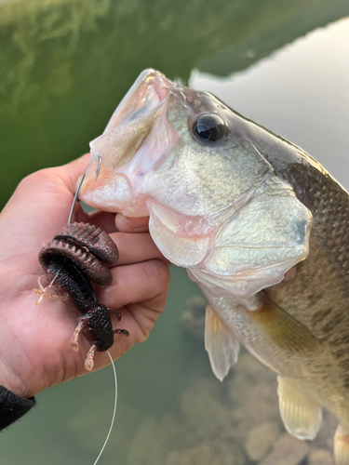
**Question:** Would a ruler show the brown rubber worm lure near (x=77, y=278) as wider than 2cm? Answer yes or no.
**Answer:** yes

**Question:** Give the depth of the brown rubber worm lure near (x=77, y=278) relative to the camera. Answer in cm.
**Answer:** about 19.6cm

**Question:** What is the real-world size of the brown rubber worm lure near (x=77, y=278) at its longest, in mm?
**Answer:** about 88mm

